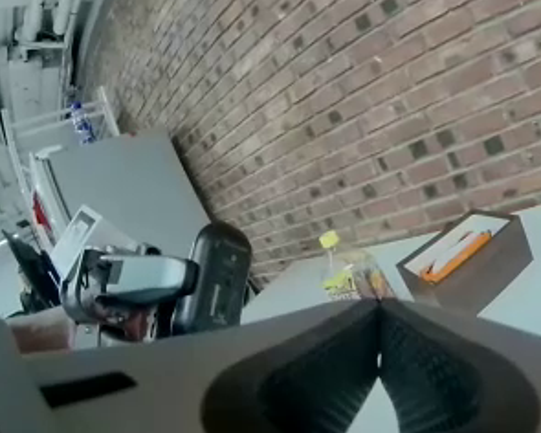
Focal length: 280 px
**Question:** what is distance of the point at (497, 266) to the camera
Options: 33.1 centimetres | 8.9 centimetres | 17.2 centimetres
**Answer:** 33.1 centimetres

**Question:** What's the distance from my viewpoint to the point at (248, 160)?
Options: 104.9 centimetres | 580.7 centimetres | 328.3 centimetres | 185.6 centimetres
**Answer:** 104.9 centimetres

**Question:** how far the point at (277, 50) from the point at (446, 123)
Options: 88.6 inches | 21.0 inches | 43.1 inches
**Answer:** 21.0 inches

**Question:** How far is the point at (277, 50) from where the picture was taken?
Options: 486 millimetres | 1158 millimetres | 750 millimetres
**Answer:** 750 millimetres

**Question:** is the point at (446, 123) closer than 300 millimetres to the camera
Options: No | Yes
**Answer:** No

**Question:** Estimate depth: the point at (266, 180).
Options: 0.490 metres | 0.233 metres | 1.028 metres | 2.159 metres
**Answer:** 1.028 metres

